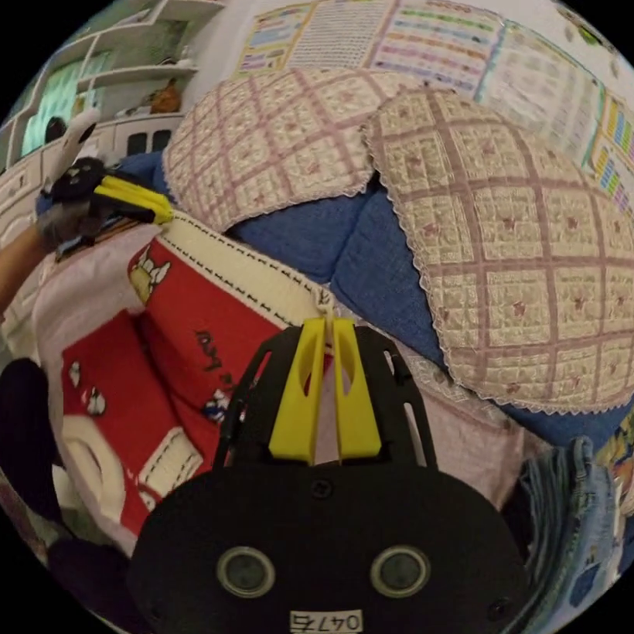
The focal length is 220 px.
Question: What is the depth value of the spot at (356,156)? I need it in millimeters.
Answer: 466 mm

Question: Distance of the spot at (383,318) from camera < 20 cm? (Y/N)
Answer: N

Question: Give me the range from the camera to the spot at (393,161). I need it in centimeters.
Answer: 42.1 cm

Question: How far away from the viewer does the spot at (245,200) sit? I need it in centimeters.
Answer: 56.5 cm

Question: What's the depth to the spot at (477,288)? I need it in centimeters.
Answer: 35.2 cm

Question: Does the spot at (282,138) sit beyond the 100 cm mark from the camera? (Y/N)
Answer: N

